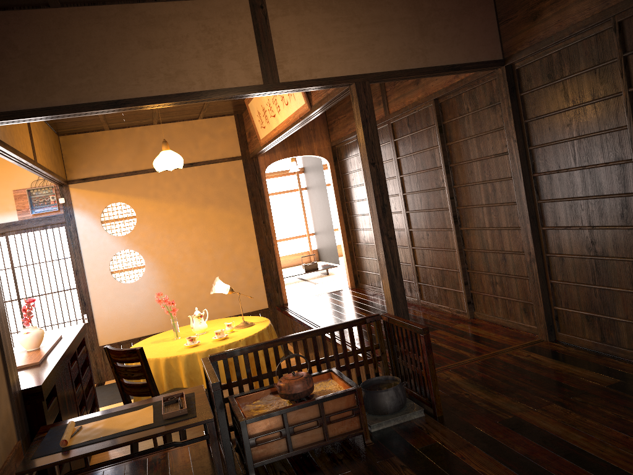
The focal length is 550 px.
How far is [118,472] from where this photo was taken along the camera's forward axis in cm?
302

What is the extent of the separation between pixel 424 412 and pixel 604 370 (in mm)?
1134

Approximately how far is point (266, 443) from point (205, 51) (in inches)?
87.8

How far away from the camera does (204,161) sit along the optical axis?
7103 millimetres

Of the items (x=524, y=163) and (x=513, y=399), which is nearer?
(x=513, y=399)

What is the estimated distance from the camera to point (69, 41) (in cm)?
307

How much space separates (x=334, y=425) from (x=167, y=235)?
468 cm

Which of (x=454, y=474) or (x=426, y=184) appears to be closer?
(x=454, y=474)

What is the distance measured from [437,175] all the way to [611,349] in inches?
84.9

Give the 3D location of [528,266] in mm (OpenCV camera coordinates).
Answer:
(1559, 332, 4024)

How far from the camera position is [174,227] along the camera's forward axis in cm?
698

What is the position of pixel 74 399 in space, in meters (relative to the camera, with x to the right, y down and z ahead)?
(-1.80, 1.32, 4.07)

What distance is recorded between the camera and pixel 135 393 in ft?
12.6

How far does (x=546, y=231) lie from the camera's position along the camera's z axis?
389 centimetres

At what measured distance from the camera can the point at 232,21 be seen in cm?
334

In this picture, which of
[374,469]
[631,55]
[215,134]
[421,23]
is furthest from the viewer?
[215,134]

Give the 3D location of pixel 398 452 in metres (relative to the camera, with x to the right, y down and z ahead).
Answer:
(0.40, 1.13, 2.69)

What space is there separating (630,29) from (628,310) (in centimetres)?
163

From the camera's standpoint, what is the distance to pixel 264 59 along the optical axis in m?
3.38

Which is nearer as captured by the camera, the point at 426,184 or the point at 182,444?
the point at 182,444

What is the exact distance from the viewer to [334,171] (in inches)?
300

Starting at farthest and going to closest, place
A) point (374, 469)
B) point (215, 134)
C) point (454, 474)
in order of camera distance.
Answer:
1. point (215, 134)
2. point (374, 469)
3. point (454, 474)

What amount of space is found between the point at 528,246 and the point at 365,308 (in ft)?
8.37
